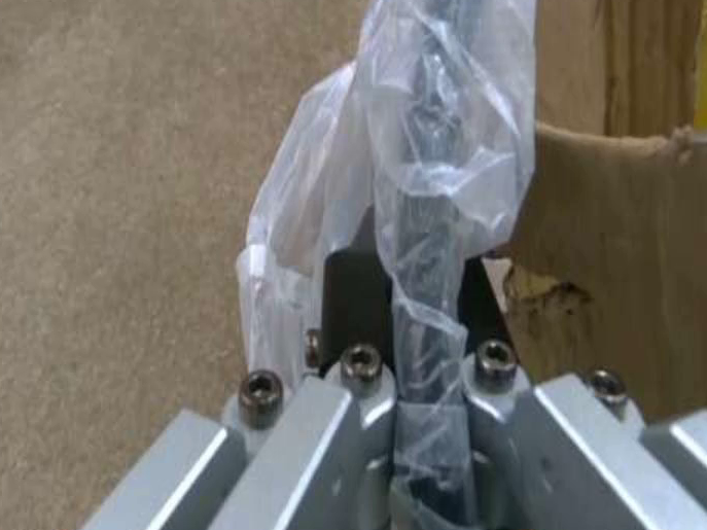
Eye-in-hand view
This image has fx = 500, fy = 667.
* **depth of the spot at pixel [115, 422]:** 0.333 m
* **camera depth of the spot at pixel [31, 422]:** 0.326 m
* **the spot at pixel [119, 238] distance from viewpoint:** 0.371 m
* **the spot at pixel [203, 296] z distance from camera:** 0.367 m
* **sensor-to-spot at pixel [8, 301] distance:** 0.347 m
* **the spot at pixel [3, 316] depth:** 0.343 m
